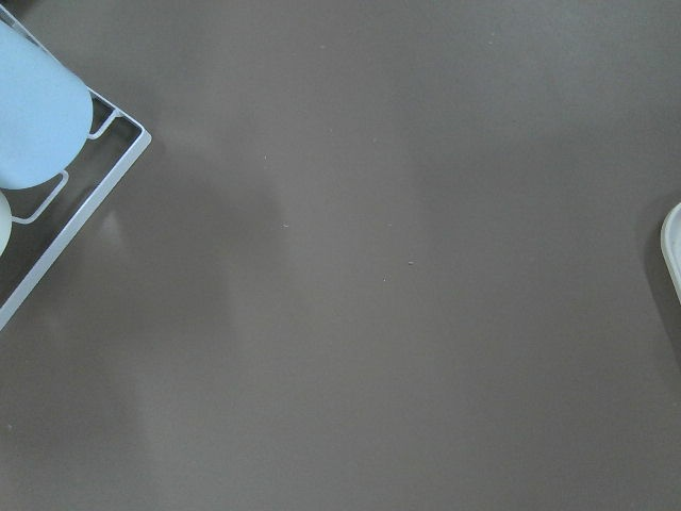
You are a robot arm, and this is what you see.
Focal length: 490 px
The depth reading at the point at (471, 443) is 31.9 cm.
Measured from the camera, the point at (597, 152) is 35.4 cm away.
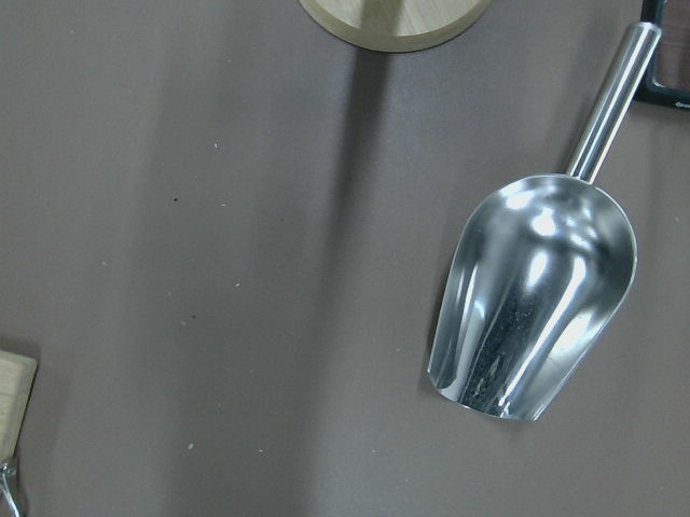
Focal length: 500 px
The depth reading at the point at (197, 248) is 32.2 cm.
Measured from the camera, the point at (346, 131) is 32.8 cm away.
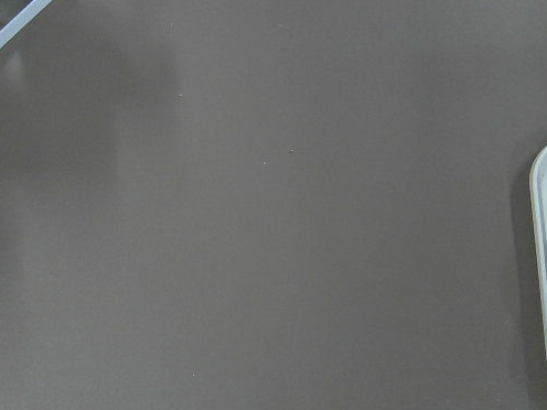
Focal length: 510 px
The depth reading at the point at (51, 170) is 36.0 cm.
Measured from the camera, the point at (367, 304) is 36.9 cm away.
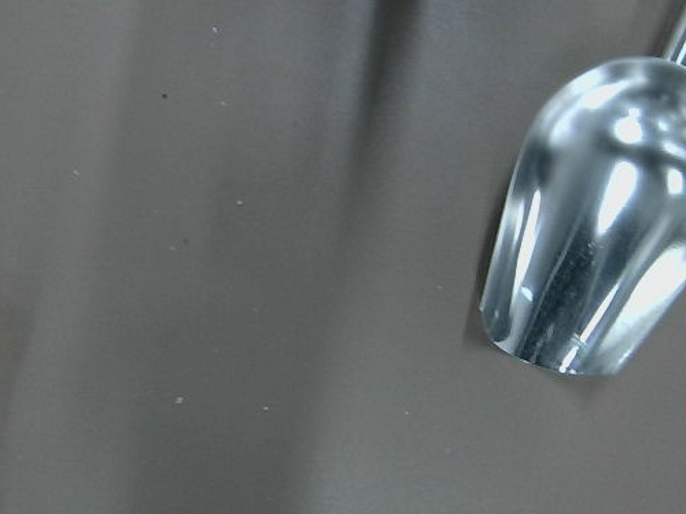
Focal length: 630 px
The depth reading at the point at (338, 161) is 32.7 cm.
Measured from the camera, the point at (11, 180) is 32.2 cm away.
